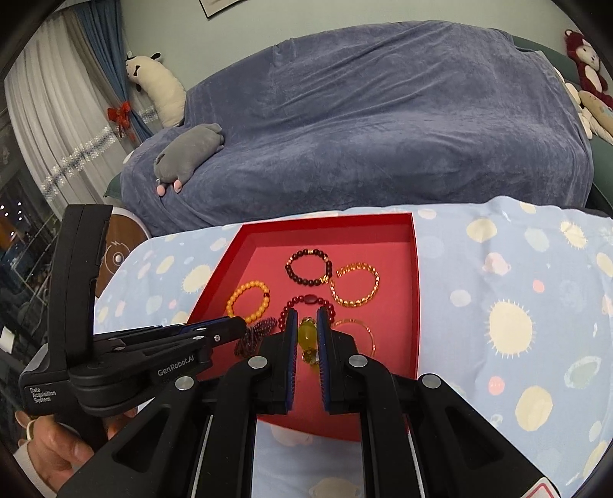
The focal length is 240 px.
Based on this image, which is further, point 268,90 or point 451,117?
point 268,90

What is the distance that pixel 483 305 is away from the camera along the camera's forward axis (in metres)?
0.20

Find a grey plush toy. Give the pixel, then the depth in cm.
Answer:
[188,151], 96.6 cm

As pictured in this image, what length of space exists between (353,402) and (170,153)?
1223mm

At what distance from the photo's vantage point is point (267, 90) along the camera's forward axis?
101.9 cm

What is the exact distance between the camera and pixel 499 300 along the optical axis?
0.19 metres

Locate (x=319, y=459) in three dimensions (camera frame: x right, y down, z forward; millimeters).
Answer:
(10, 175, 150)

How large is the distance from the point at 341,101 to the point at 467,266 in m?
0.96

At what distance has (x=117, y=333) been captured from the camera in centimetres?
12.9

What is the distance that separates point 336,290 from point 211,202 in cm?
81.3

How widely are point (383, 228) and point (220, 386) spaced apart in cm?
26.7

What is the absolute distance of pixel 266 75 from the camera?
99.7cm

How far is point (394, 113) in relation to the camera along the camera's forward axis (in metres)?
0.78

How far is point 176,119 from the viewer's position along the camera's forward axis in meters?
1.29

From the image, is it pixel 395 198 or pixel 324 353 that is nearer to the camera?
pixel 324 353

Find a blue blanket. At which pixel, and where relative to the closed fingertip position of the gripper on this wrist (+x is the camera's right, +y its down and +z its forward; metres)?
[383, 115], offset (0.302, -0.605, 0.663)

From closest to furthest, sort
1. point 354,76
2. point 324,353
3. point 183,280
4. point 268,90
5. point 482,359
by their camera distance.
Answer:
point 324,353
point 482,359
point 183,280
point 354,76
point 268,90

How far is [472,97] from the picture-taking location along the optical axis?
0.64m

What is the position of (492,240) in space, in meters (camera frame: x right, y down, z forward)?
(0.239, -0.023, 0.239)

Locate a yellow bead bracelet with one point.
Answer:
(307, 334)
